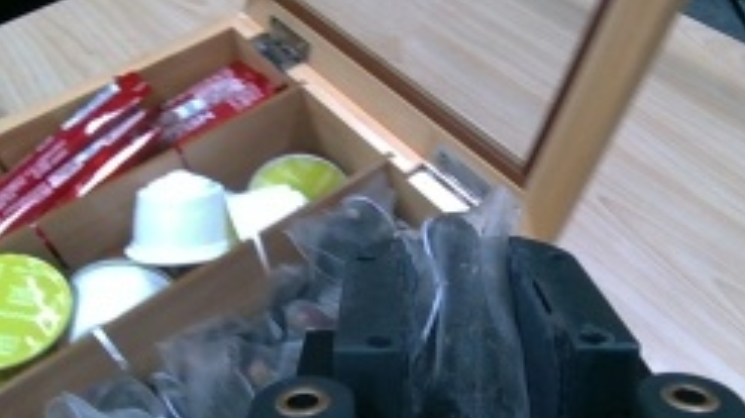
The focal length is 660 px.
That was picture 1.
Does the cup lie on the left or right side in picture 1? left
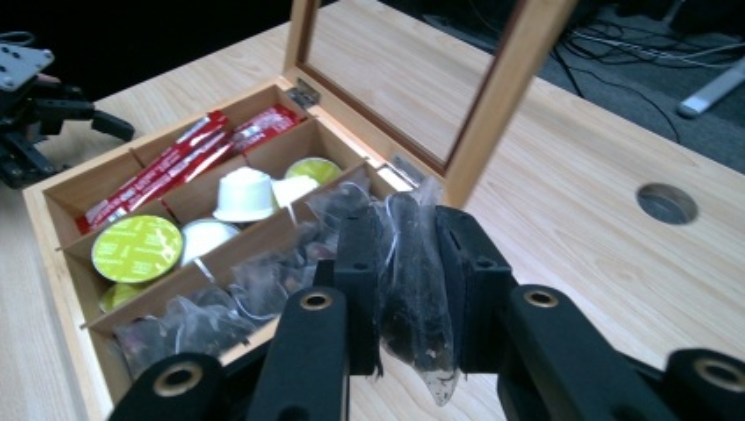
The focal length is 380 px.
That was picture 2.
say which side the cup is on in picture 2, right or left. left
